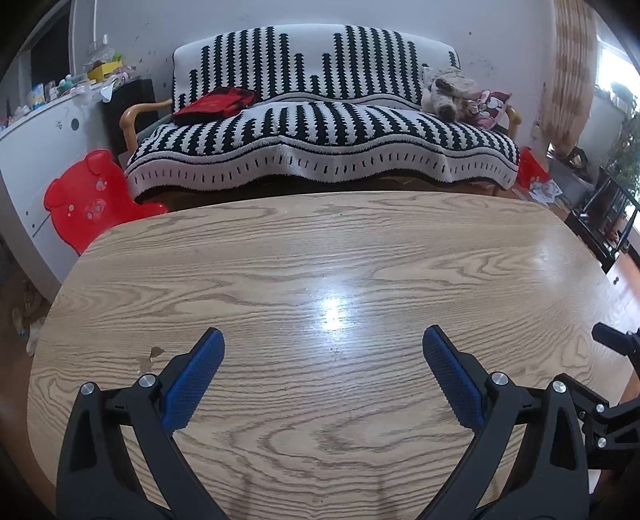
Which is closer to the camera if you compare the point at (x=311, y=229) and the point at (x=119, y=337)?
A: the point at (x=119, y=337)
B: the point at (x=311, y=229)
A

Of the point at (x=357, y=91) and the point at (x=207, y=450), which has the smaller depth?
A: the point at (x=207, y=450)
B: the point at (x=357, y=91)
A

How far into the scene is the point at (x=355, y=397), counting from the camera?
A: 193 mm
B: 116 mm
A

